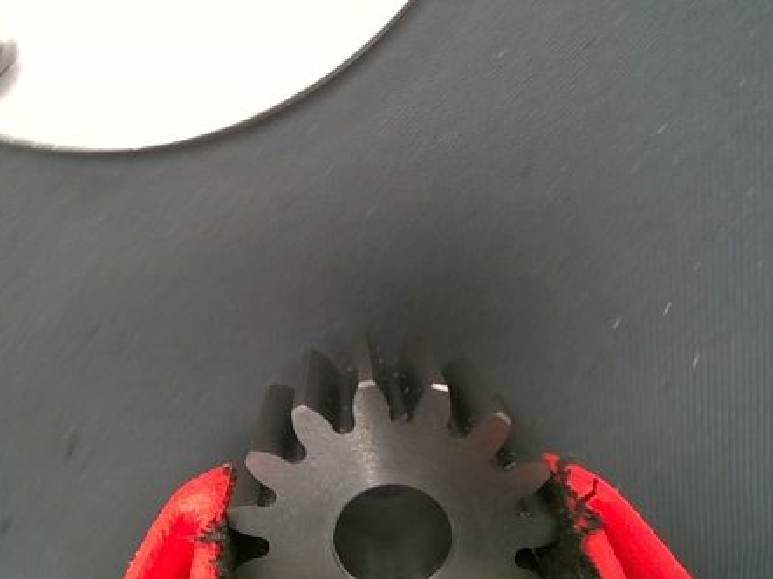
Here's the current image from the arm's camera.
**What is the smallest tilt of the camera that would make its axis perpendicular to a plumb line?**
80°

